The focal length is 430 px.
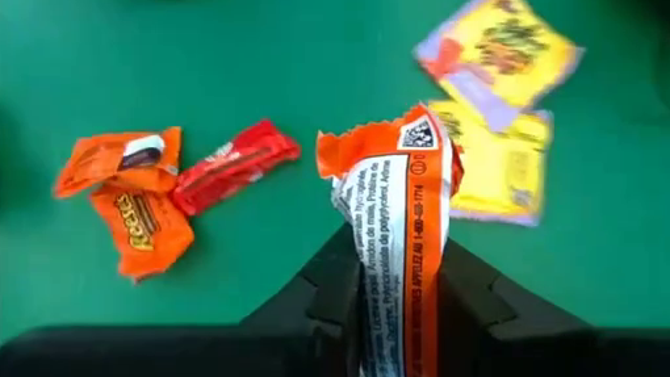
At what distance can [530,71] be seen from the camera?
27.3cm

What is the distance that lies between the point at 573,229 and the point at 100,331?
0.914ft

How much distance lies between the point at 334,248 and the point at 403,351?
24 millimetres

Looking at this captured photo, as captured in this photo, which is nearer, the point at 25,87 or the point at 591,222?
the point at 591,222

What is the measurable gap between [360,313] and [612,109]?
263mm

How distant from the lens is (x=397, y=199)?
8.4 centimetres

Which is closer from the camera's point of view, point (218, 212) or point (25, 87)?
point (218, 212)

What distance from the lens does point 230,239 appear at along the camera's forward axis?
0.288 meters

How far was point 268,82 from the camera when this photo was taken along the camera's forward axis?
299mm

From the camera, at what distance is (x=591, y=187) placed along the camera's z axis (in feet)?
0.857

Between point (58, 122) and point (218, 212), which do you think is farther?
point (58, 122)

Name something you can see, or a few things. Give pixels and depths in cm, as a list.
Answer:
- orange packet [397,281]: 8.2 cm

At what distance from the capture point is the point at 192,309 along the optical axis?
0.286 m

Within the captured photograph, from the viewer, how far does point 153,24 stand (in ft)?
1.042

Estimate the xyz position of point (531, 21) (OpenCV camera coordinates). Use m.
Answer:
(0.132, -0.113, 0.278)

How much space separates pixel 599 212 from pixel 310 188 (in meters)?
0.182

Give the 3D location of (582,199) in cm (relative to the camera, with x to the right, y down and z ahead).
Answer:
(15.4, 0.6, 26.1)

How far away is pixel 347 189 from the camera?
88mm
